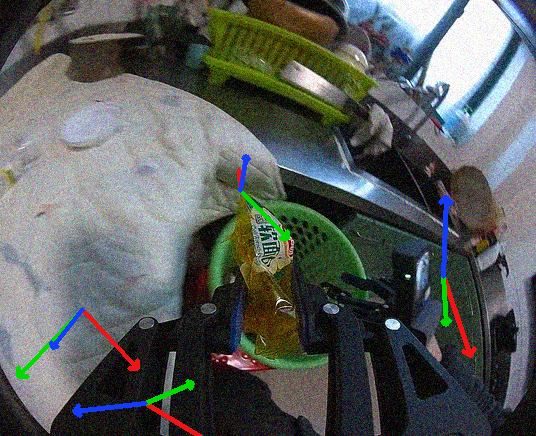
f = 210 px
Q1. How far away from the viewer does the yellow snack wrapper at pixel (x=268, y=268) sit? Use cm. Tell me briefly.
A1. Looks like 11.0 centimeters.

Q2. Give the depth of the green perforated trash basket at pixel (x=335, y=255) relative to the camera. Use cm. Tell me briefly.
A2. It's roughly 38.4 centimeters from the lens.

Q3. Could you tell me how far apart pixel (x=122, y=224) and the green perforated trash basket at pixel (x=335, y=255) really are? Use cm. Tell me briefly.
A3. It's about 35.5 centimeters.

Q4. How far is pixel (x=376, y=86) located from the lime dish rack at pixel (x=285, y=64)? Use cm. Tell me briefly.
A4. Around 21.7 centimeters, point to point.

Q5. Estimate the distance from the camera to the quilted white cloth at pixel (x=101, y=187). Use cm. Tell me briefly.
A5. It's about 15.7 centimeters away.

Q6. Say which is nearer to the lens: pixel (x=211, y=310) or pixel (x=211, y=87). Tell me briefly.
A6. Going with pixel (x=211, y=310).

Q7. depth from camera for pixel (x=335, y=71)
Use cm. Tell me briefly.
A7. Maybe 35.1 centimeters.

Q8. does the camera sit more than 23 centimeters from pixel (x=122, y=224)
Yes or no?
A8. no

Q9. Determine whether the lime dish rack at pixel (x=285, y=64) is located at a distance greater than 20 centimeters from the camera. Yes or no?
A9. yes

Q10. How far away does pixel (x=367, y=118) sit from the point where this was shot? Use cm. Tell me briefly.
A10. About 39.4 centimeters from the camera.

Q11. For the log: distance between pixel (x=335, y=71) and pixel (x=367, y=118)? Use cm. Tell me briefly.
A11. ~12.9 centimeters

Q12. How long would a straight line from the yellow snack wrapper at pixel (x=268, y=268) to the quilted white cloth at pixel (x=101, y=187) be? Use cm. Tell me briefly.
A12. Around 18.6 centimeters.

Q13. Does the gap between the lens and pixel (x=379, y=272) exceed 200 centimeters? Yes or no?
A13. no

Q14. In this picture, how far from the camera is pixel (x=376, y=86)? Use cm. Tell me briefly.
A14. About 36.3 centimeters from the camera.

